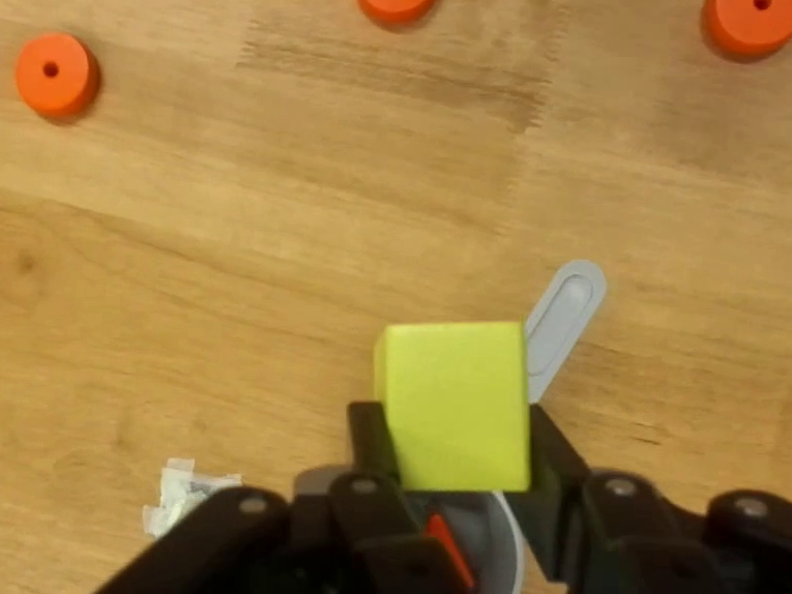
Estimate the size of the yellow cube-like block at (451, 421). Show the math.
Physical size ≈ 3.4 cm
Opposite edges: (449, 324), (453, 490)
Apparent size = √((453 - 449)² + (490 - 324)²) = 166 px
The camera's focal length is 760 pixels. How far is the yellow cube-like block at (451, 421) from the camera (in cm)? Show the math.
Distance = focal length × physical size / apparent size = 760 × 3.4 / 166 = 15.6 cm
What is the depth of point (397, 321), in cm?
33.6
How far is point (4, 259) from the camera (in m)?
0.357
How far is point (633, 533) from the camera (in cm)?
11.0
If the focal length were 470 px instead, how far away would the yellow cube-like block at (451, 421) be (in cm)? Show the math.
Distance = focal length × physical size / apparent size = 470 × 3.4 / 166 = 9.6 cm
